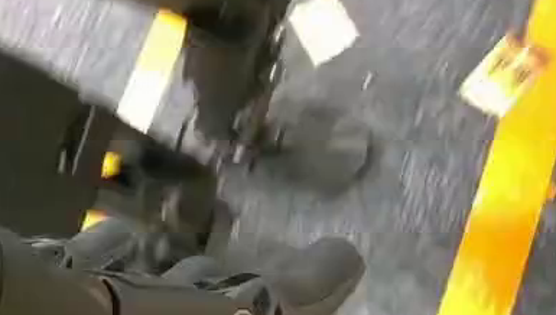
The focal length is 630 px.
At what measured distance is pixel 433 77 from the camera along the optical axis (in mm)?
768

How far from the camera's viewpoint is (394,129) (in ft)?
2.486

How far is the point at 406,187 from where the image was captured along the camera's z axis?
73.8cm

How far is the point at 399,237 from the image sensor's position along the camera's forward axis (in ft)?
2.377

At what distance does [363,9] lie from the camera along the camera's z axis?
0.809 metres

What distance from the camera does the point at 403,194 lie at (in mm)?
736

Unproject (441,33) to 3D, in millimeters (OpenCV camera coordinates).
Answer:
(196, -152, 781)

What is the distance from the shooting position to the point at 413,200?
733 mm

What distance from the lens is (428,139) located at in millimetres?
749

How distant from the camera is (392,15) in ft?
2.622

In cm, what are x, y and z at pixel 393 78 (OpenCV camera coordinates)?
(13.7, -9.7, 77.5)
